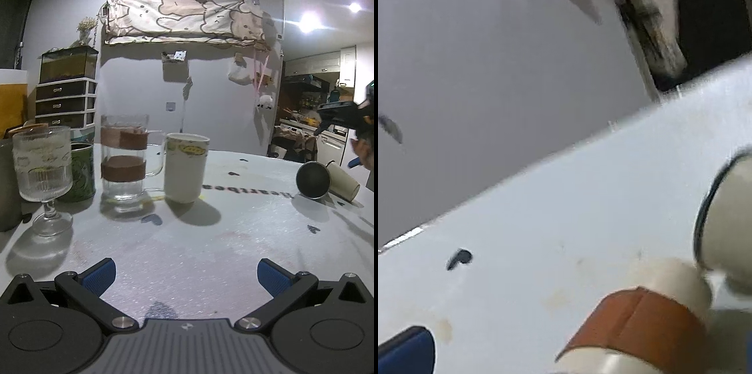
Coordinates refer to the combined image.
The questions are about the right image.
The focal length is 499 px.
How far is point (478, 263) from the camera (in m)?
0.449
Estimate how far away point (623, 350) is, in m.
0.219
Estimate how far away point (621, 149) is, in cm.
50.9
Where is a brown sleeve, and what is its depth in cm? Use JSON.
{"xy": [639, 324], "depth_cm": 23.5}
